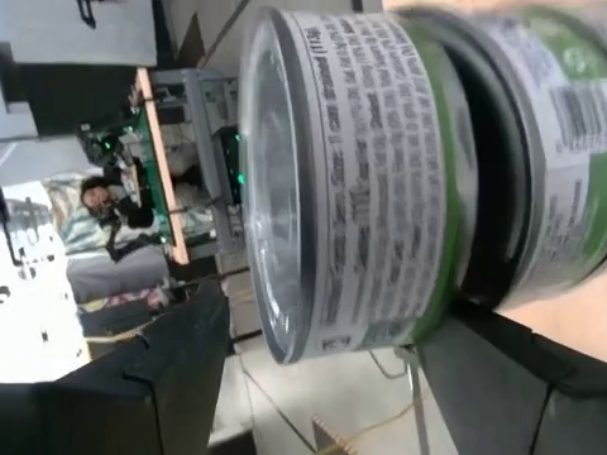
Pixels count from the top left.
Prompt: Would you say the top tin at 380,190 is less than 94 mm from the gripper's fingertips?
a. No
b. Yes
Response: b

